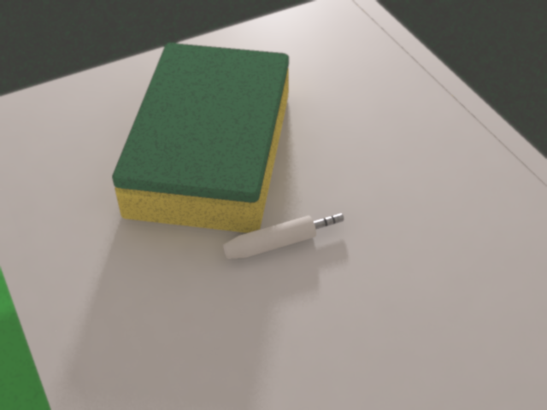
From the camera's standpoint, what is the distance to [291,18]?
419 millimetres

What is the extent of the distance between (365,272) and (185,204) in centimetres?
7.7

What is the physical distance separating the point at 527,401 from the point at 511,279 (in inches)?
2.06

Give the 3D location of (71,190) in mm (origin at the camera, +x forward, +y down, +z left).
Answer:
(334, -6, 88)

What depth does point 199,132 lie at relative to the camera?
1.050ft

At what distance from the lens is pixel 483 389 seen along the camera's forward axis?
0.884 feet

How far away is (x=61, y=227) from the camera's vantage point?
320 millimetres

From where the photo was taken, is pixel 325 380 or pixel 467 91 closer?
pixel 325 380

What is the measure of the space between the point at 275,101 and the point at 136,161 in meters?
0.068

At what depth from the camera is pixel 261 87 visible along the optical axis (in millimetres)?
340

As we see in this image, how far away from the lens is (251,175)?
0.303m

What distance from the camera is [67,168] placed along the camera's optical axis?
0.343 m

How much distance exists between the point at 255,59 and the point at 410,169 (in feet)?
0.286

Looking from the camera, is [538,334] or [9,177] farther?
[9,177]

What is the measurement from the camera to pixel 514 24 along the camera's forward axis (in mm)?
2643

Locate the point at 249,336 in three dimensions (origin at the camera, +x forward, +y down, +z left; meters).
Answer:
(0.284, 0.049, 0.009)

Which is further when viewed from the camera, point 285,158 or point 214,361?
point 285,158
